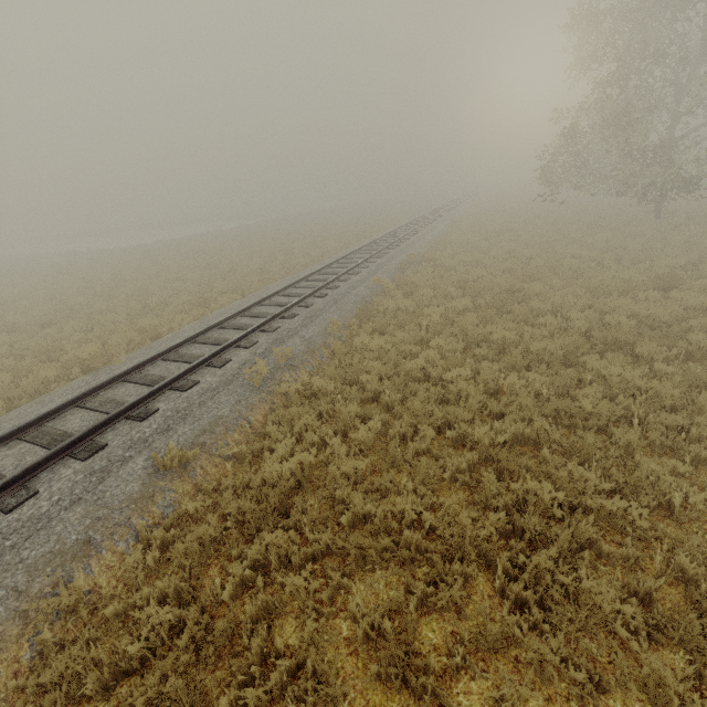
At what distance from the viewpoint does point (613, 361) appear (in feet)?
23.9

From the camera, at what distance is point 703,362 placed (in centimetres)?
731

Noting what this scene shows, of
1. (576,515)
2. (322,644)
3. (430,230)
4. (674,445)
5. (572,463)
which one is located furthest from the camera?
(430,230)

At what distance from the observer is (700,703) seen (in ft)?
9.84

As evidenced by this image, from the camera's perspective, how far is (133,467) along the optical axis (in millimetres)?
5793

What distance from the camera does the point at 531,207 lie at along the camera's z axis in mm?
33719

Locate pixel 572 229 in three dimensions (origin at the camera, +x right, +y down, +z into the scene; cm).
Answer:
(1300, -737, 2095)

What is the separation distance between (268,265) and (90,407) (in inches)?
587

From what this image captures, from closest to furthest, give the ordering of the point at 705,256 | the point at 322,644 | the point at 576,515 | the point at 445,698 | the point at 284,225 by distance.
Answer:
1. the point at 445,698
2. the point at 322,644
3. the point at 576,515
4. the point at 705,256
5. the point at 284,225

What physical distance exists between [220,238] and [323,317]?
3099cm

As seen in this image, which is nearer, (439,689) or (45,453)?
(439,689)

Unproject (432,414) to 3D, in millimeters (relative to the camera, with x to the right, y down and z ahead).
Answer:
(1576, 1224, 7055)

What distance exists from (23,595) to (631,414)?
9.15 meters

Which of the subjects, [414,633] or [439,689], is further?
[414,633]

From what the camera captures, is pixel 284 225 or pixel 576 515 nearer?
pixel 576 515

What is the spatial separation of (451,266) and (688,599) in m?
14.1

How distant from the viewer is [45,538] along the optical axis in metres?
4.70

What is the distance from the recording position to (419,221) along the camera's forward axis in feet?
98.4

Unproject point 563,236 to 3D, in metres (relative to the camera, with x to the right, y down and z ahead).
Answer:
(11.52, -6.38, 19.34)

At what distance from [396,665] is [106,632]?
10.9 feet

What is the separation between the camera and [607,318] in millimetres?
9086

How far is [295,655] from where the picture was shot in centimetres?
371
